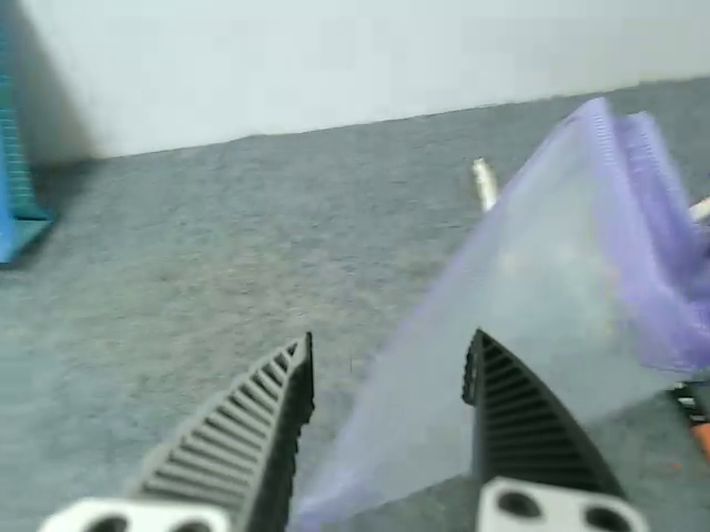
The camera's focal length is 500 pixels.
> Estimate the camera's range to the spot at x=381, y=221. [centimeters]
roughly 43.1 centimeters
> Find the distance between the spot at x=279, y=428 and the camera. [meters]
roughly 0.094 meters
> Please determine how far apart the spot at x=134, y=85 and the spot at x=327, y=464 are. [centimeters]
roughly 40.5 centimeters
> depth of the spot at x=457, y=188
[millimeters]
roughly 448 millimeters
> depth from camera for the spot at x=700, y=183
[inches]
roughly 16.5 inches
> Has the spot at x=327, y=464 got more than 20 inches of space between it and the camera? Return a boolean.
false
